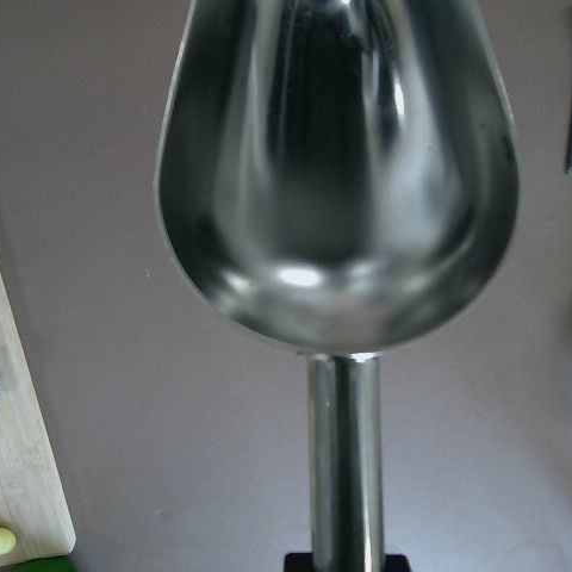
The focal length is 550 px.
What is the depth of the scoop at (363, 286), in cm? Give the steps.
Actual span ≈ 7.2 cm
Edges: (194, 286), (483, 286)
Span in the image = 483 - 194 = 289 px
Depth = focal length × actual span / span in the image = 550 × 7.2 / 289 = 13.7 cm
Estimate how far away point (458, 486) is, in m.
0.459
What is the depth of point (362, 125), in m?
0.137
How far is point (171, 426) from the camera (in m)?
0.407
